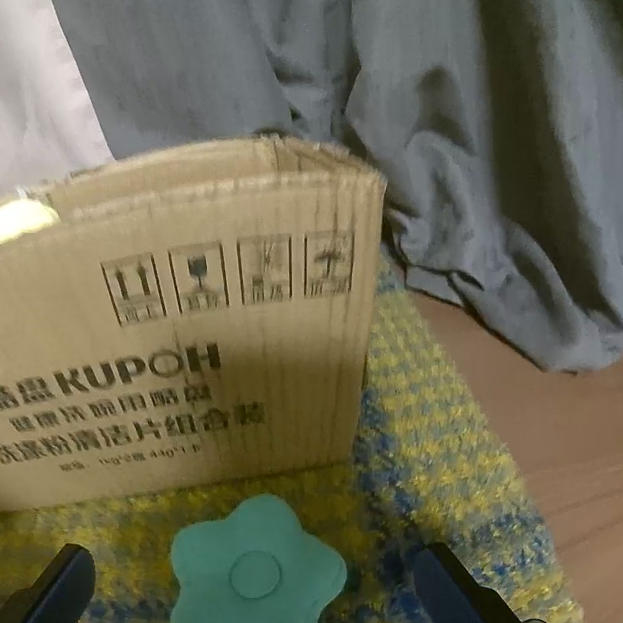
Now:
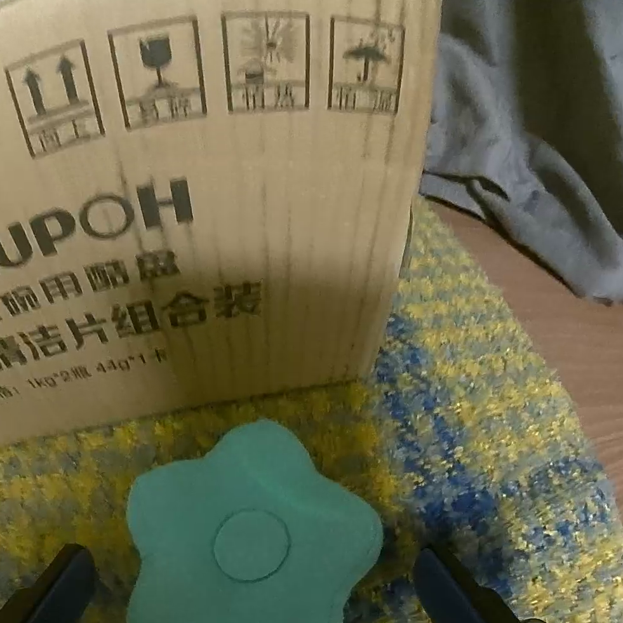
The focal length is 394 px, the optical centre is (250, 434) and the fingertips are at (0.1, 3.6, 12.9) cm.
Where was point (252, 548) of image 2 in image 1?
[256, 577]
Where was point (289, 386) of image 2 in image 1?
[287, 468]
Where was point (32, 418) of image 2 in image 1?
[97, 485]
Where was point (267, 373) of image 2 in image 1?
[270, 459]
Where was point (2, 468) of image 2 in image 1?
[66, 520]
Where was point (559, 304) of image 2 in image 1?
[525, 379]
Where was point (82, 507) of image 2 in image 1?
[133, 551]
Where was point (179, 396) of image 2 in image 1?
[207, 475]
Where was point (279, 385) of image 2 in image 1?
[279, 467]
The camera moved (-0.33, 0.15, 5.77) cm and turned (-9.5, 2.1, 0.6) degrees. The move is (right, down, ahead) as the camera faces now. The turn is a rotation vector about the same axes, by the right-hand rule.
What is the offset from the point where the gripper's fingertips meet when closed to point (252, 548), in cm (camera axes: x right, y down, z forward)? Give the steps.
Match in image 1: (256, 577)
Lens distortion: too large to triangulate
Depth by eye ~ 10.2 cm
Right of the camera = (x - centre x) * depth / focal length = (252 - 250) * 10.2 / 394 = 0.1 cm
Down from the camera = (y - centre y) * depth / focal length = (548 - 434) * 10.2 / 394 = 3.0 cm
Offset = (right, down, depth) - fingertips = (0.1, 3.0, 10.2) - (0.1, 3.6, 12.9) = (0.0, -0.6, -2.7) cm
If I closed now, would that point be between the fingertips? maybe
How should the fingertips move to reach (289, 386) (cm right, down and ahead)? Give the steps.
Match in image 1: (287, 468)
Lens distortion: small
Without the rotation = (287, 468) rotated by (9.5, -2.1, -0.6) degrees = (272, 402)
Disparity in x = 272 - 289 = -17 px
Pixels from centre = 272 - 250 = 22 px
Depth = (focal length * move right - pixels from centre * move ahead) / disparity = (394 * (-0.33) - 22 * 5.77) / (-17) = (-130.02 - 126.94) / (-17) = -256.96 / (-17) = 15.1 cm
Right of the camera = (x - centre x) * depth / focal length = (289 - 250) * 15.1 / 394 = 1.5 cm
Down from the camera = (y - centre y) * depth / focal length = (386 - 434) * 15.1 / 394 = -1.8 cm
Offset = (right, down, depth) - fingertips = (1.5, -1.8, 15.1) - (0.1, 3.6, 12.9) = (1.4, -5.4, 2.2) cm
If I closed now, would that point be between the fingertips? no
